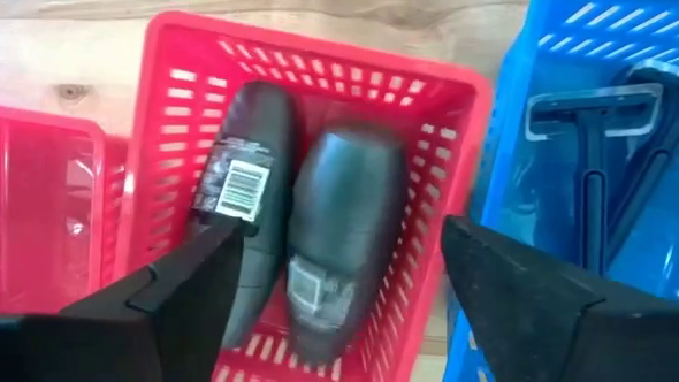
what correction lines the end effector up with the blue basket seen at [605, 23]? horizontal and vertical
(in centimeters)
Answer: 8.5 cm right and 5.9 cm up in the gripper's own frame.
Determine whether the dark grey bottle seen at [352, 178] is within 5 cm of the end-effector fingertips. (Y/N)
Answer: Y
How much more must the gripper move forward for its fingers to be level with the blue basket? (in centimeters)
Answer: Approximately 3.7 cm.
